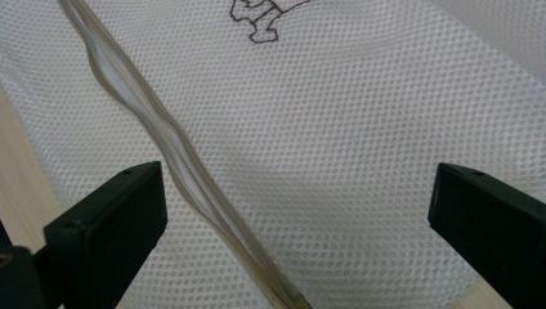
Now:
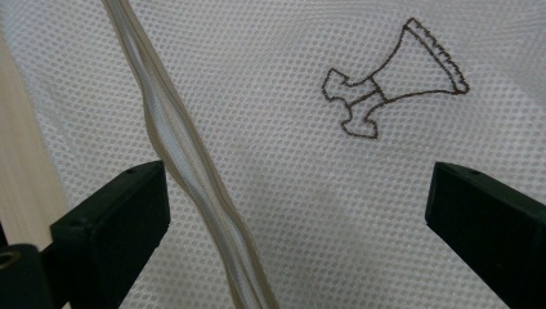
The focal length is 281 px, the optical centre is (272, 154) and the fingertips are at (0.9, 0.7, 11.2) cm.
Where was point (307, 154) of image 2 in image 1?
[224, 62]
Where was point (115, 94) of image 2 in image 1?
[64, 51]
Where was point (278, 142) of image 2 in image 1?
[199, 59]
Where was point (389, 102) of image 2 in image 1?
[284, 12]
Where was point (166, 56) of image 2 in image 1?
[102, 13]
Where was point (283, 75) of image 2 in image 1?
[197, 8]
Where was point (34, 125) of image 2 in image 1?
out of view
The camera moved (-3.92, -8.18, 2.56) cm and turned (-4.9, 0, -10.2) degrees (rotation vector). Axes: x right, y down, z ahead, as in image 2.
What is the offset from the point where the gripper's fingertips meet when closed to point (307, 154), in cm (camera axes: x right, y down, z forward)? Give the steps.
Same point in image 1: (224, 62)
Lens distortion: small
Without the rotation = (224, 62) rotated by (4.9, 0, 10.2) degrees = (242, 27)
Parallax in y = 27 - 154 = -127 px
Pixels from centre = 27 - 154 = -127 px
Depth = (focal length * move down - pixels from centre * move ahead) / parallax = (281 * (-8.18) - (-127) * 2.56) / (-127) = (-2298.58 - (-325.12)) / (-127) = -1973.46 / (-127) = 15.5 cm
Right of the camera = (x - centre x) * depth / focal length = (307 - 272) * 15.5 / 281 = 1.9 cm
Down from the camera = (y - centre y) * depth / focal length = (154 - 154) * 15.5 / 281 = 0.0 cm
From the fingertips = (right, down, depth) - fingertips = (1.9, 0.0, 15.5) - (0.9, 0.7, 11.2) = (1.0, -0.7, 4.3) cm
Between the fingers? no
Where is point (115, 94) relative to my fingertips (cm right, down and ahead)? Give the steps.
Same point in image 1: (64, 51)
Lens distortion: small
Without the rotation = (64, 51) rotated by (4.9, 0, 10.2) degrees = (80, -14)
Parallax in y = -14 - 94 = -108 px
Pixels from centre = -14 - 154 = -168 px
Depth = (focal length * move down - pixels from centre * move ahead) / parallax = (281 * (-8.18) - (-168) * 2.56) / (-108) = (-2298.58 - (-430.08)) / (-108) = -1868.5 / (-108) = 17.3 cm
Right of the camera = (x - centre x) * depth / focal length = (115 - 272) * 17.3 / 281 = -9.7 cm
Down from the camera = (y - centre y) * depth / focal length = (94 - 154) * 17.3 / 281 = -3.7 cm
From the fingertips = (right, down, depth) - fingertips = (-9.7, -3.7, 17.3) - (0.9, 0.7, 11.2) = (-10.6, -4.4, 6.1) cm
Between the fingers? no
